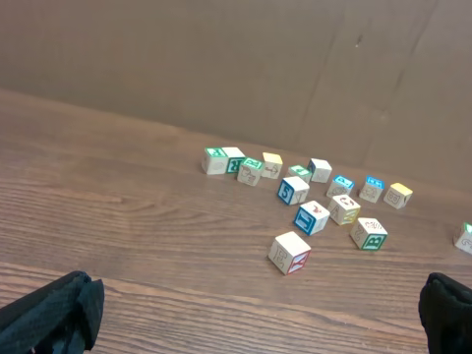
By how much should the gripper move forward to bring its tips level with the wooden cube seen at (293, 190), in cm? 33.2
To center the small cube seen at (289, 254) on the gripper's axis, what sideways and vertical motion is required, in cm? right 4.2, down 14.7
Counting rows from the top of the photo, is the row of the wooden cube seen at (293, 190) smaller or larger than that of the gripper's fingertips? smaller
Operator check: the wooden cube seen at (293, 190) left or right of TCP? right
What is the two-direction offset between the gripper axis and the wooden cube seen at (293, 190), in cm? right 6.2, down 14.5
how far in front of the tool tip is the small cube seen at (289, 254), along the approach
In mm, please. 195
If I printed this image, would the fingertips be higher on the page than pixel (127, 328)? yes
